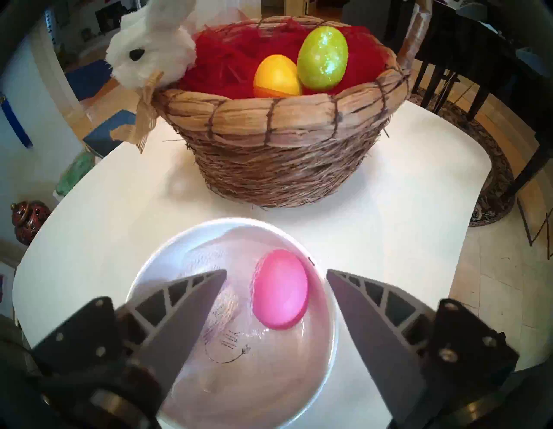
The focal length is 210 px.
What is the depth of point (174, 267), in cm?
15.5
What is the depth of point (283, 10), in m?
3.48
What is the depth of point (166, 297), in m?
0.08
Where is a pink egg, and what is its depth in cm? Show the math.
Location: (280, 290)
Edge pixels: (278, 329), (283, 249)
Span in the image = sqrt((283 - 278)**2 + (329 - 249)**2) = 80 px
Real span ~ 5.1 cm
Distance = focal length * real span / span in the image = 210 * 5.1 / 80 = 13.4 cm
